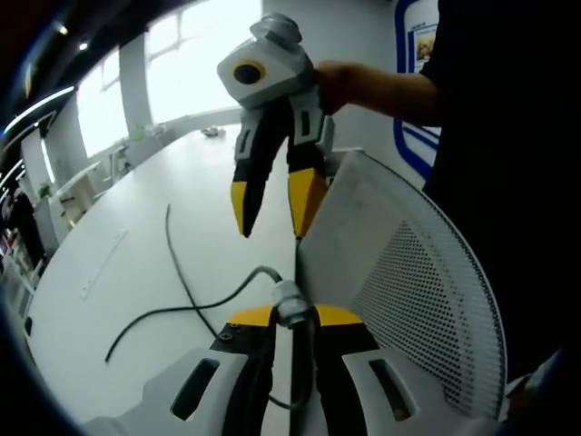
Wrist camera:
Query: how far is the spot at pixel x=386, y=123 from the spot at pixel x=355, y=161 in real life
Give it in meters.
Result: approximately 2.326m
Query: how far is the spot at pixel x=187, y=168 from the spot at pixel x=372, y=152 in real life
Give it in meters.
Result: approximately 2.229m
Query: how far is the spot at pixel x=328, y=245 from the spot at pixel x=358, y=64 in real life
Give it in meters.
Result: approximately 0.287m
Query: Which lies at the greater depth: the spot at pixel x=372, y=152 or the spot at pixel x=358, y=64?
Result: the spot at pixel x=372, y=152
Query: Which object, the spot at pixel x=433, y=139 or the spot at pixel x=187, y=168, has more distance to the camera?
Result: the spot at pixel x=433, y=139
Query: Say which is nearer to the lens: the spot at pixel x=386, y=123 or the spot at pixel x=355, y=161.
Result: the spot at pixel x=355, y=161
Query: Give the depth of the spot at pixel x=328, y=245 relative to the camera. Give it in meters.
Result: approximately 0.311m
